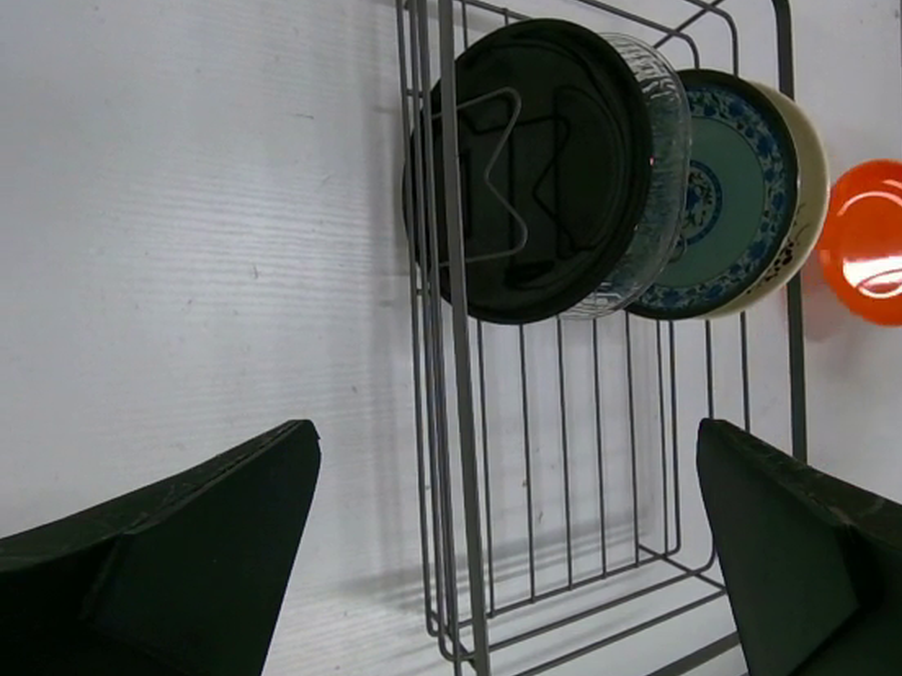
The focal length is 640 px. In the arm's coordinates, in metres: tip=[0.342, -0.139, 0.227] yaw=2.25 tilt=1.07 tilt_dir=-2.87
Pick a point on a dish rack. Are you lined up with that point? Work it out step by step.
Dish rack: at (535, 598)
Going straight down, the gripper lands at: (269, 414)
Gap right in the picture ≈ 0.167 m
Gap up in the picture ≈ -0.124 m
Picture right, in the arm's axes = (cos(yaw), sin(yaw)) = (cos(2.25), sin(2.25)) = (-0.628, 0.778)
Picture up, in the arm's axes = (-sin(yaw), cos(yaw)) = (-0.778, -0.628)
Move = gap right × picture right + gap up × picture up = 0.167 × (-0.628, 0.778) + (-0.124) × (-0.778, -0.628) = (-0.008, 0.208) m
Target = tip + move = (0.342, -0.139) + (-0.008, 0.208) = (0.334, 0.069) m
Distance to move = √((-0.008)² + 0.208²) = 0.208 m
Lined up (within 0.02 m)? 0.208 ≥ 0.02, so no
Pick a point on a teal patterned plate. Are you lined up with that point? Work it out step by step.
Teal patterned plate: at (742, 191)
Going straight down, the gripper lands at: (269, 414)
Gap right in the picture ≈ 0.237 m
Gap up in the picture ≈ 0.128 m
Picture right, in the arm's axes = (cos(yaw), sin(yaw)) = (cos(2.25), sin(2.25)) = (-0.628, 0.778)
Picture up, in the arm's axes = (-sin(yaw), cos(yaw)) = (-0.778, -0.628)
Move = gap right × picture right + gap up × picture up = 0.237 × (-0.628, 0.778) + 0.128 × (-0.778, -0.628) = (-0.248, 0.104) m
Target = tip + move = (0.342, -0.139) + (-0.248, 0.104) = (0.094, -0.035) m
Distance to move = √((-0.248)² + 0.104²) = 0.269 m
Lined up (within 0.02 m)? 0.269 ≥ 0.02, so no
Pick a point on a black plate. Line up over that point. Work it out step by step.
Black plate: at (572, 167)
Going straight down, the gripper lands at: (269, 414)
Gap right in the picture ≈ 0.110 m
Gap up in the picture ≈ 0.118 m
Picture right, in the arm's axes = (cos(yaw), sin(yaw)) = (cos(2.25), sin(2.25)) = (-0.628, 0.778)
Picture up, in the arm's axes = (-sin(yaw), cos(yaw)) = (-0.778, -0.628)
Move = gap right × picture right + gap up × picture up = 0.110 × (-0.628, 0.778) + 0.118 × (-0.778, -0.628) = (-0.161, 0.011) m
Target = tip + move = (0.342, -0.139) + (-0.161, 0.011) = (0.181, -0.128) m
Distance to move = √((-0.161)² + 0.011²) = 0.161 m
Lined up before moving (within 0.02 m)? 0.161 ≥ 0.02, so no
